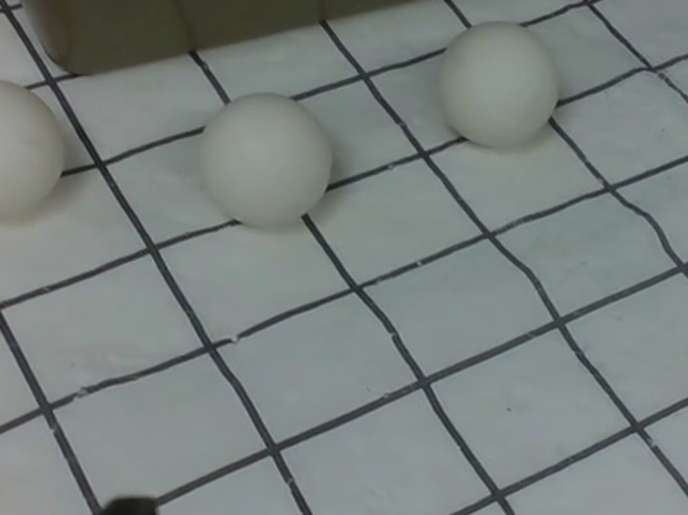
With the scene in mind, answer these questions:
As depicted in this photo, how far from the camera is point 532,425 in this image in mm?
377

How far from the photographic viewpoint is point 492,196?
43.1 centimetres

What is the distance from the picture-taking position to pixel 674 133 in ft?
1.510

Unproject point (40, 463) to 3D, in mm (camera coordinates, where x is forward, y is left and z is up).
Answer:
(357, 81, -55)

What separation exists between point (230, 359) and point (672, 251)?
0.148 meters

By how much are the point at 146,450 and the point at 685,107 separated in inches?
9.19

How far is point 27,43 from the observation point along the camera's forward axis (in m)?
0.462

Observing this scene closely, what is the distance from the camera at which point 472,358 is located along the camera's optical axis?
0.390 metres

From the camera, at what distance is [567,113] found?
0.461 meters

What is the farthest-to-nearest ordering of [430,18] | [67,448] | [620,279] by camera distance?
1. [430,18]
2. [620,279]
3. [67,448]

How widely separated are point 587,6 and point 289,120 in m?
0.161

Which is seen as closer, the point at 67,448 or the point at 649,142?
the point at 67,448

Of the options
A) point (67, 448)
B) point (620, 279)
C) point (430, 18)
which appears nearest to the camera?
point (67, 448)

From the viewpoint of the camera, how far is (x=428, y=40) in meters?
0.477

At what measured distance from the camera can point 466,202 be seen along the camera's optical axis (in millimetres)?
429

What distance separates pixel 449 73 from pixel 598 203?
0.215 feet

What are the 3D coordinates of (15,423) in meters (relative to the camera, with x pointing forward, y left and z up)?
(0.365, 0.089, -0.045)

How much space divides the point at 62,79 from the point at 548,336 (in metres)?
0.186

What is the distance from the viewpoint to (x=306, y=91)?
455mm

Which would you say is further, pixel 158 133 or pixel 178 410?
pixel 158 133

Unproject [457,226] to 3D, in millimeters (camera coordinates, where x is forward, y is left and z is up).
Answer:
(422, -37, 10)

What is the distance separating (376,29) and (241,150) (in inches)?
4.19
